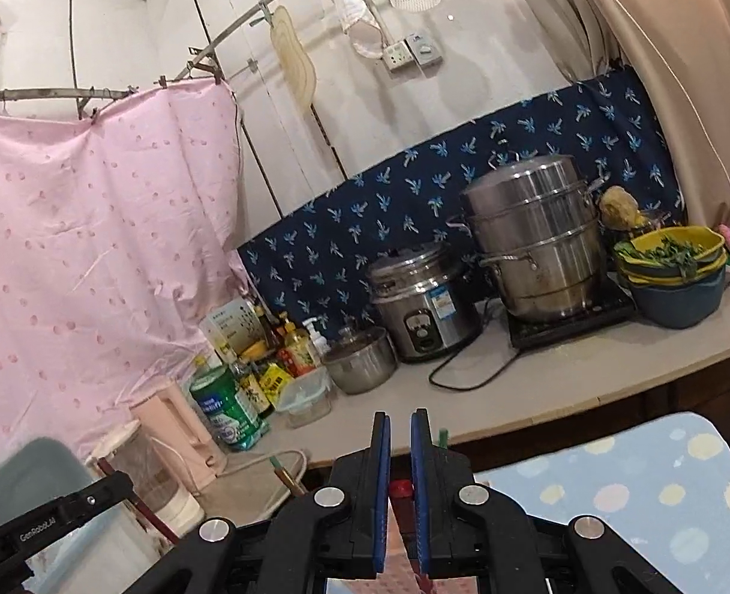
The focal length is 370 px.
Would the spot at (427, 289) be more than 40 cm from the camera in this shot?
yes
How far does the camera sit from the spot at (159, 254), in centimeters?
102.1 cm
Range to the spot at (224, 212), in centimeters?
124.0 cm
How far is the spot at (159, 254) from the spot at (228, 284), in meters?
0.300 m
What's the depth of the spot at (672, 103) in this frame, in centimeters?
61.6 cm
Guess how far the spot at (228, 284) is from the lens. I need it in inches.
49.7 in
